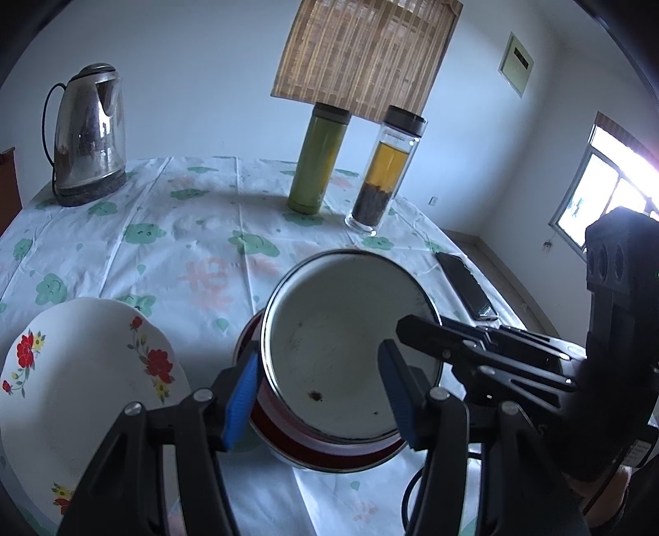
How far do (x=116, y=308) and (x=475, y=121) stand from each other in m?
2.769

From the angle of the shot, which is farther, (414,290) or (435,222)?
(435,222)

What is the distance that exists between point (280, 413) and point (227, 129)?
1.704 metres

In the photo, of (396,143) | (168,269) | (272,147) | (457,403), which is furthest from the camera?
(272,147)

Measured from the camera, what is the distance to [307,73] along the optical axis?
1231 millimetres

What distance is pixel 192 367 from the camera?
17.5 centimetres

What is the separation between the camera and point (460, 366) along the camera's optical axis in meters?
0.106

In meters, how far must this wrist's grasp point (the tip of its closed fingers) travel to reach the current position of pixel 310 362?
0.034

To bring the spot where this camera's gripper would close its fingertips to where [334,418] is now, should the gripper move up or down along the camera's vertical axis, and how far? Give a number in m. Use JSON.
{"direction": "down", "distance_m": 0.045}

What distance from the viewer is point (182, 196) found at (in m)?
0.352

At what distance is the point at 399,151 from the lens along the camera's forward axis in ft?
1.098

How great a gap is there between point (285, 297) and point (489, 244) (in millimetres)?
3577

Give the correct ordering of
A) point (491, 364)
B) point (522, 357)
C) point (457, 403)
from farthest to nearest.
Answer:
1. point (522, 357)
2. point (491, 364)
3. point (457, 403)

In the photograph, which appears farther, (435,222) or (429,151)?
(435,222)

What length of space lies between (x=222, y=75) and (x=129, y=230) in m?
1.454

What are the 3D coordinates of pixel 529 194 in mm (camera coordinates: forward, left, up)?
(2215, -2593, 1096)

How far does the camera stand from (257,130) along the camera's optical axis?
1399 mm

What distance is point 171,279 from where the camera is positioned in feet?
0.757

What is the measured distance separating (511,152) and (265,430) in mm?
3432

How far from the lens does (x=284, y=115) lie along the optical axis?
1385mm

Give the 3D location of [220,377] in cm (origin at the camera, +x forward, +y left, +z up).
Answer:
(8.7, 3.9, -3.7)

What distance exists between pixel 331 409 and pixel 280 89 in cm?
176.3

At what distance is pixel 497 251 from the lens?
2.740 meters

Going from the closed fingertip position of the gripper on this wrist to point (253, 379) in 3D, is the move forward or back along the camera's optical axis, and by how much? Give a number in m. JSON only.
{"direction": "back", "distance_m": 0.031}

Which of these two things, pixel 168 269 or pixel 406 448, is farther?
pixel 168 269

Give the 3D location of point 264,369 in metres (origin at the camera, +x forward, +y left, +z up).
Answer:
(0.107, 0.026, -0.040)

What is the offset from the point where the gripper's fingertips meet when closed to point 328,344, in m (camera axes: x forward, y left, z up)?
(0.035, -0.004, -0.007)
